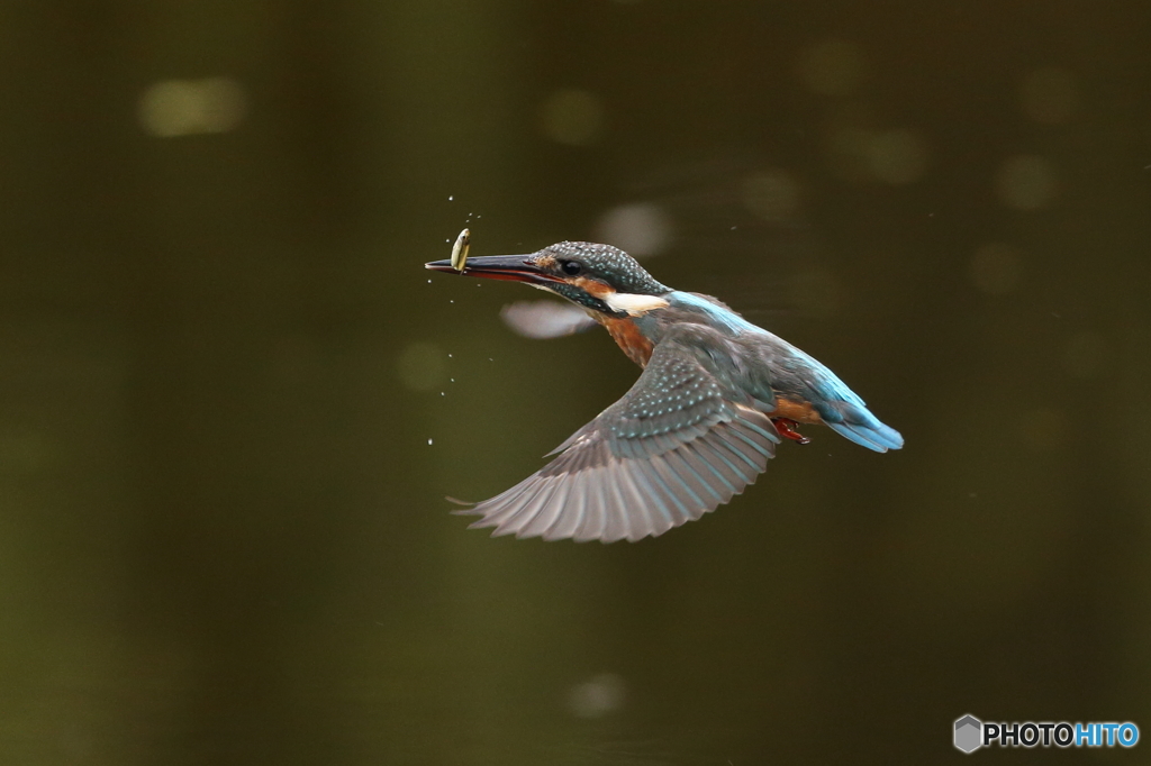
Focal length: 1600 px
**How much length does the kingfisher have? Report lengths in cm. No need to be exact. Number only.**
16

